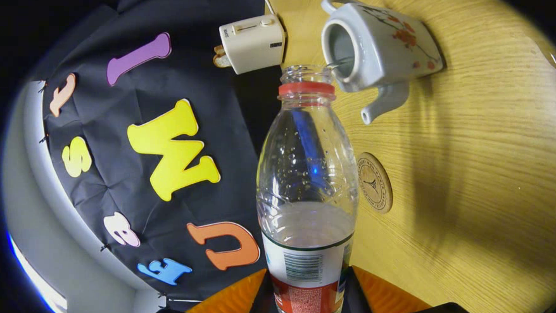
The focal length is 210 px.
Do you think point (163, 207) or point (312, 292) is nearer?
point (312, 292)

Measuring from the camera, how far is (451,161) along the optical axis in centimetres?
11.2

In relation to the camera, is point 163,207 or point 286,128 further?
point 163,207

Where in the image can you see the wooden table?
(496, 164)

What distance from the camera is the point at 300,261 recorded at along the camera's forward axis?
0.296 ft

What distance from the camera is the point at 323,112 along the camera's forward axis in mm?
100

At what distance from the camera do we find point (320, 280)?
91mm

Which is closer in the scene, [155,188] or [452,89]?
[452,89]

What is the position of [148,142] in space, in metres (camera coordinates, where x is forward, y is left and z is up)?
(0.637, 0.479, 0.080)

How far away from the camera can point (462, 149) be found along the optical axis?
0.325 feet

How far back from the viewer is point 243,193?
0.69 metres

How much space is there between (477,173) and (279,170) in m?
0.13

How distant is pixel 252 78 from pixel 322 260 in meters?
0.63

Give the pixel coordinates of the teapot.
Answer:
[375, 44]

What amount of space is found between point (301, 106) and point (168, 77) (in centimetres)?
70.8

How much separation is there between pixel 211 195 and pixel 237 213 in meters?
0.12

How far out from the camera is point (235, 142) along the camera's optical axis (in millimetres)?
639

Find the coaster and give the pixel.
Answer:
(375,173)

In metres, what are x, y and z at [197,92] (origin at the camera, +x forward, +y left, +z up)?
(0.606, 0.271, 0.247)

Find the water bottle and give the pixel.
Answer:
(306, 202)

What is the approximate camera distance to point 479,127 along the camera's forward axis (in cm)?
7.9
